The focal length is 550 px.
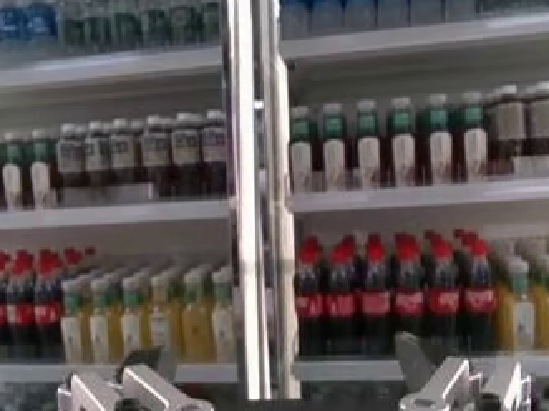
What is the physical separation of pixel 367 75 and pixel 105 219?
2.424ft

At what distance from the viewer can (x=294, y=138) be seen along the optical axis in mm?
1191

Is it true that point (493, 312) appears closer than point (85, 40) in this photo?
Yes

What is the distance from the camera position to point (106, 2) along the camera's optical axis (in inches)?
52.31

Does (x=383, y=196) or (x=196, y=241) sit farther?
(x=196, y=241)

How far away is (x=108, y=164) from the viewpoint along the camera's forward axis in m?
1.281

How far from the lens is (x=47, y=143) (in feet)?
4.302

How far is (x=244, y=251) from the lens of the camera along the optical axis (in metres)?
1.055

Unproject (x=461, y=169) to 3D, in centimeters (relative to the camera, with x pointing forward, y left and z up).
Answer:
(115.2, -39.2, 7.4)

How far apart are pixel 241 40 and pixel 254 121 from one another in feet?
0.531

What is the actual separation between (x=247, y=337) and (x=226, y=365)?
0.472ft

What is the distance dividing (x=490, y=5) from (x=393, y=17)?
0.202 metres

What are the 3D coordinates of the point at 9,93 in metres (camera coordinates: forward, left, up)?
(1.413, 0.676, 0.284)

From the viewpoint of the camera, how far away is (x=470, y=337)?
1.110 meters

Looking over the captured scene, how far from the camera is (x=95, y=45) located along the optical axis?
1.331m

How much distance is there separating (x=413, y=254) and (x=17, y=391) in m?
1.093

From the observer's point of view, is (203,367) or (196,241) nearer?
(203,367)

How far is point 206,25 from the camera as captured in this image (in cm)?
128.3

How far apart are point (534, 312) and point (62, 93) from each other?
1242mm

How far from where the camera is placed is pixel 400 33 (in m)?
1.153

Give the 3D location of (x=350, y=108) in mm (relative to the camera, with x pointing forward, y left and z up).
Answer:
(1227, -168, 213)
